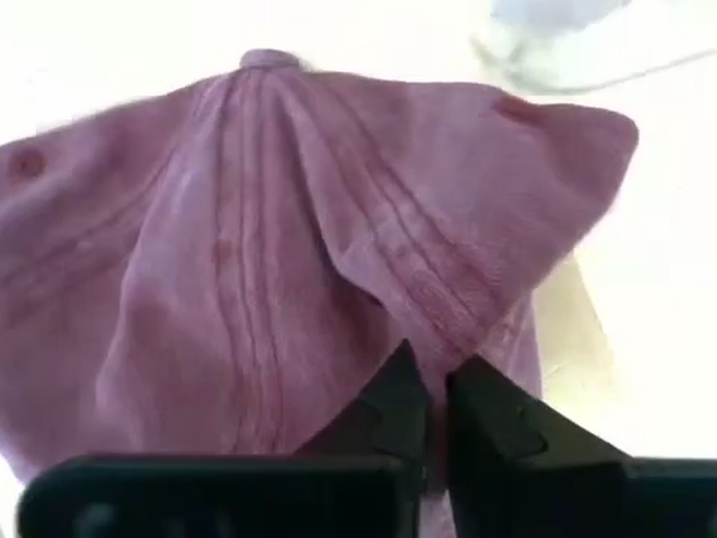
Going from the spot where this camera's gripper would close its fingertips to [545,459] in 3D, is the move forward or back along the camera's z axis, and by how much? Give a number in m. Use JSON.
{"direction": "back", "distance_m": 0.054}

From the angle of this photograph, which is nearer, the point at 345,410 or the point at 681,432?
the point at 345,410

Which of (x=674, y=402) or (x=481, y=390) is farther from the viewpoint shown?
(x=674, y=402)

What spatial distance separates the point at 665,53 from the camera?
4.66 inches

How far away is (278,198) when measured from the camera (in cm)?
12.0

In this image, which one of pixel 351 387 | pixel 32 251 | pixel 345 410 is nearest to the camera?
pixel 345 410

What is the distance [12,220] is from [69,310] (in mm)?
29

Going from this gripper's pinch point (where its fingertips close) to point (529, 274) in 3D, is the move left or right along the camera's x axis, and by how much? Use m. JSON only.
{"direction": "right", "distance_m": 0.020}

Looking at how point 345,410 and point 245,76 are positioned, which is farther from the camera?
point 245,76

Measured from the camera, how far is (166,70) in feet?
0.503

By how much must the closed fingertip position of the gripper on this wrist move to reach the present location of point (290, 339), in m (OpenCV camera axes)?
(-0.033, -0.003, 0.009)

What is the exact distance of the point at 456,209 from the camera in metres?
0.101

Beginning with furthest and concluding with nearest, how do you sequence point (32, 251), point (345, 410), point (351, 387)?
1. point (32, 251)
2. point (351, 387)
3. point (345, 410)

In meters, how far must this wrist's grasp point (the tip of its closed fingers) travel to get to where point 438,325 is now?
0.015

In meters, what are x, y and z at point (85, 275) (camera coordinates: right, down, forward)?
(-0.076, 0.002, 0.138)

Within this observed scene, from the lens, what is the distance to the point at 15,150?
142 mm

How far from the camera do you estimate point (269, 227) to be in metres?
0.120

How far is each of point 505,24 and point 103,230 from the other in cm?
12.3

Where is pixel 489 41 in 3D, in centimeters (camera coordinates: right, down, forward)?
(3.6, -6.2, 12.9)

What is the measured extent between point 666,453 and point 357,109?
12.2 cm

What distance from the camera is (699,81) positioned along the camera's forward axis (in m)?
0.117

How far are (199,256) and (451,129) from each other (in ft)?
0.227

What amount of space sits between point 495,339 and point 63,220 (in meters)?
0.120

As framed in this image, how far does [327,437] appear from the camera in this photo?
62 mm

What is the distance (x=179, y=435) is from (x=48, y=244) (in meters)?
0.065

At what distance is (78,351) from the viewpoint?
0.453ft

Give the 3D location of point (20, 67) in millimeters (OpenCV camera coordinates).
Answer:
(-112, -67, 167)
